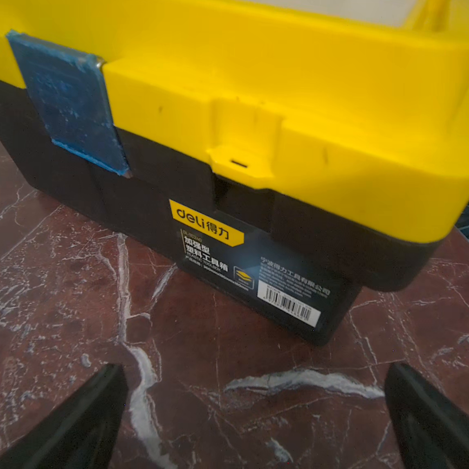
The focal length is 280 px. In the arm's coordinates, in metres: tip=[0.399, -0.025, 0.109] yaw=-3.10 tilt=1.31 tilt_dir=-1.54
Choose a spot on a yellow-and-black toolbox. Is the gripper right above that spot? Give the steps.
Yellow-and-black toolbox: at (208, 105)
Where the gripper would land: (247, 447)
Offset right in the picture ≈ -0.021 m
Offset up in the picture ≈ 0.066 m
Picture right, in the arm's axes = (cos(yaw), sin(yaw)) = (cos(-3.10), sin(-3.10)) = (-0.999, -0.042)
Picture up, in the arm's axes = (-sin(yaw), cos(yaw)) = (0.042, -0.999)
Move = offset right · picture right + offset up · picture up = -0.021 · (-0.999, -0.042) + 0.066 · (0.042, -0.999) = (0.024, -0.065) m
Goal = tip + move = (0.399, -0.025) + (0.024, -0.065) = (0.423, -0.090) m
Distance to move = √(0.024² + (-0.065)²) = 0.069 m
Lined up (within 0.02 m)? 0.069 ≥ 0.02, so no
